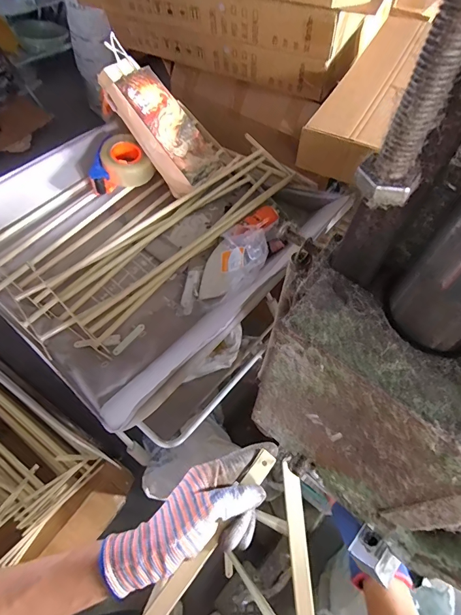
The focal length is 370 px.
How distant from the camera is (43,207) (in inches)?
37.41

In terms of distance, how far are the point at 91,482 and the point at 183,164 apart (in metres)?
1.035

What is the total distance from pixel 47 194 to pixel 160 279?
383 millimetres

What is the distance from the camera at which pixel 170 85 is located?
149.8 cm

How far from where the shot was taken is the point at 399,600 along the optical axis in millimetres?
350

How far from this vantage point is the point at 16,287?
0.880 metres

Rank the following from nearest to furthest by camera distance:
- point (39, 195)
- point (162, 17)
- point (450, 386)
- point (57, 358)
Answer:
1. point (450, 386)
2. point (57, 358)
3. point (39, 195)
4. point (162, 17)

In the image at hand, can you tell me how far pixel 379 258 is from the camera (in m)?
0.126

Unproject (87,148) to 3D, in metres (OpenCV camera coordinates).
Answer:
(-0.377, -0.418, 0.977)

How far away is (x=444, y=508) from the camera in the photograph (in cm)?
13.5

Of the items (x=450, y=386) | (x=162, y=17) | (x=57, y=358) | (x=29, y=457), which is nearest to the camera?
(x=450, y=386)

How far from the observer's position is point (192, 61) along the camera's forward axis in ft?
4.358

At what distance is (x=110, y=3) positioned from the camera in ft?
4.199

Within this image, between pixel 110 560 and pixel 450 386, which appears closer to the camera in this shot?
pixel 450 386

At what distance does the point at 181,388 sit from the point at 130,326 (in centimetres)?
59.8

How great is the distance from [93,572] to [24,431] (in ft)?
4.251

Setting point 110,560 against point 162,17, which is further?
point 162,17

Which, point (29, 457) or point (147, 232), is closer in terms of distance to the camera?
point (147, 232)

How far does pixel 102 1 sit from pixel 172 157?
0.823 meters

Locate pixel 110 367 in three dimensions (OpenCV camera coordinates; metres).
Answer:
(-0.260, 0.129, 0.802)

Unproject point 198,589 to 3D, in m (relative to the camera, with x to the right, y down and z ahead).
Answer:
(-0.106, 0.920, 1.213)

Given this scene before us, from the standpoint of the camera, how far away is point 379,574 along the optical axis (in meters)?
0.220

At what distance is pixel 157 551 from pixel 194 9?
1.381 meters
